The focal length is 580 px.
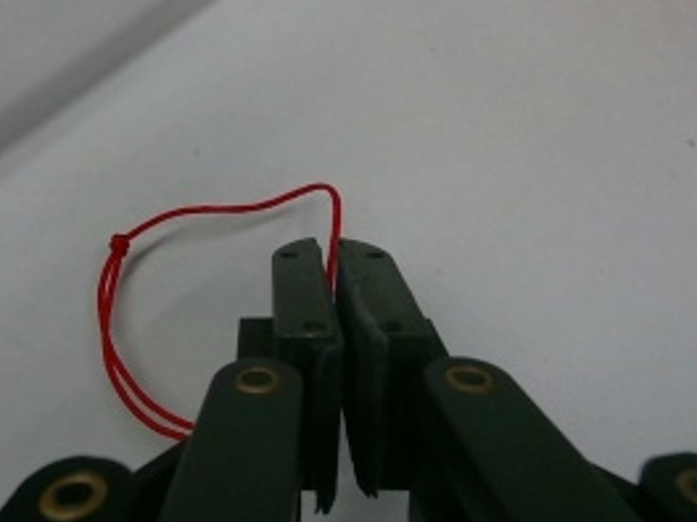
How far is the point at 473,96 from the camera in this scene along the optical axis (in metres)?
0.153

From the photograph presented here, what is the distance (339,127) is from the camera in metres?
0.146

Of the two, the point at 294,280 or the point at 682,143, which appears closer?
the point at 294,280

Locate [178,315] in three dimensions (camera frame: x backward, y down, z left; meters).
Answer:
(-0.124, 0.012, 0.038)

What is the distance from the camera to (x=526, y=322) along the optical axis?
0.130 m

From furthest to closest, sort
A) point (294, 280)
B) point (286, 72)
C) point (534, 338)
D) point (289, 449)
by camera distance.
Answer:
point (286, 72), point (534, 338), point (294, 280), point (289, 449)

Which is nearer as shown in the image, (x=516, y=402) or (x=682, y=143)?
(x=516, y=402)

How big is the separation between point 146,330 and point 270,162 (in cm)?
5.1

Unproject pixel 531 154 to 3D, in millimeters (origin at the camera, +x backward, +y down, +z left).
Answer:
(-147, -27, -45)

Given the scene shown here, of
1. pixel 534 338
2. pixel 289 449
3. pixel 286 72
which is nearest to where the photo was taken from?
pixel 289 449

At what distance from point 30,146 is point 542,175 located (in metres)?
0.128

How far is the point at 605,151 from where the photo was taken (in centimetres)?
14.9

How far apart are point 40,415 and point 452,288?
0.304 feet

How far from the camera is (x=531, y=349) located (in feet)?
0.421

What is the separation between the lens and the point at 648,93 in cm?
15.7

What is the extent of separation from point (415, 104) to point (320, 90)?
25 mm

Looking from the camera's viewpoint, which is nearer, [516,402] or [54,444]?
[516,402]

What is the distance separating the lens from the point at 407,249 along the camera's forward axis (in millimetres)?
135

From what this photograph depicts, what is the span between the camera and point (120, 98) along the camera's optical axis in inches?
5.68

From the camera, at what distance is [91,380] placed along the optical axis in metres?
0.117

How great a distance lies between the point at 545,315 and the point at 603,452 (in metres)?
0.029

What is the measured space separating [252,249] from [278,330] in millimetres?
55

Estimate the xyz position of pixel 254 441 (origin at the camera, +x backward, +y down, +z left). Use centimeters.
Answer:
(-6.0, 1.9, 1.0)
